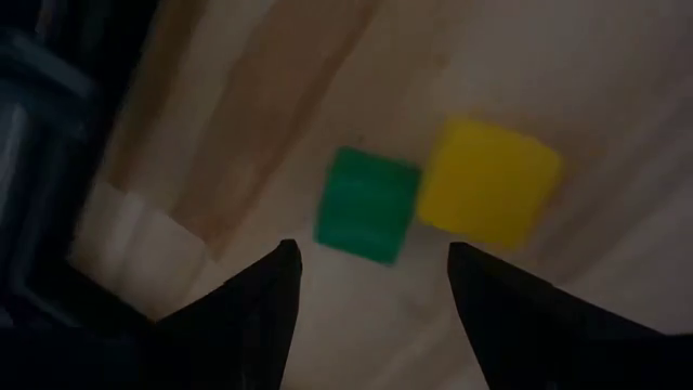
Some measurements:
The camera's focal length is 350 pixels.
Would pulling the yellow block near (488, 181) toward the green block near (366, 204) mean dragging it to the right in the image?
no
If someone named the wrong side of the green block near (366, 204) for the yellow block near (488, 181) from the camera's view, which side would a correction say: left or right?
right
